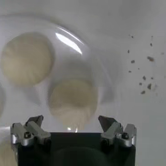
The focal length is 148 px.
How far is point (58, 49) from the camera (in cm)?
25.5
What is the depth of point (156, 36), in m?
0.305
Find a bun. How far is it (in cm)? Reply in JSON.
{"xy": [73, 101], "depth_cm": 26.4}
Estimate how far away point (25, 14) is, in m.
0.267
